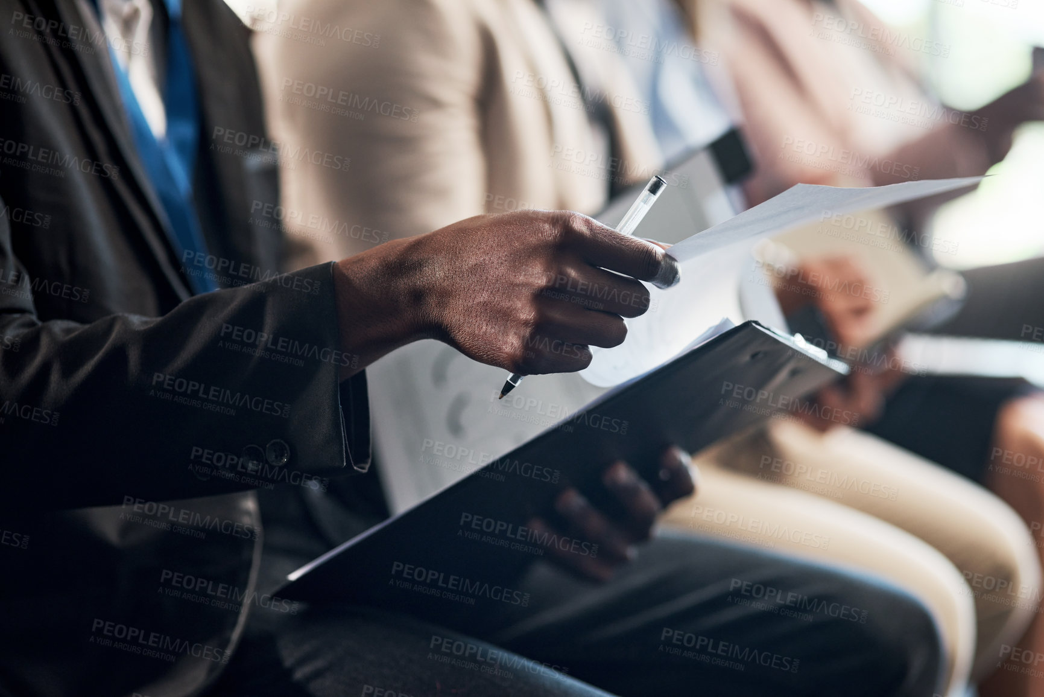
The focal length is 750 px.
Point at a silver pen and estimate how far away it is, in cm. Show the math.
Location: (623, 229)
Edge pixels: (498, 398), (661, 178)
Size in pixels = sqrt((661 - 498)^2 + (398 - 178)^2) = 274 px
Physical size ≈ 13.9 cm
Depth = focal length * physical size / size in pixels = 750 * 13.9 / 274 = 38.0 cm
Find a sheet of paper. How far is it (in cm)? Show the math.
Location: (810, 210)
Edge pixels: (670, 248), (979, 177)
Size in pixels = sqrt((979 - 670)^2 + (248 - 177)^2) = 317 px
Physical size ≈ 14.3 cm
Depth = focal length * physical size / size in pixels = 750 * 14.3 / 317 = 33.8 cm
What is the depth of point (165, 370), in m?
0.393
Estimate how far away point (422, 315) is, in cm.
37.7
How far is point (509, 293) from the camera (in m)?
0.357
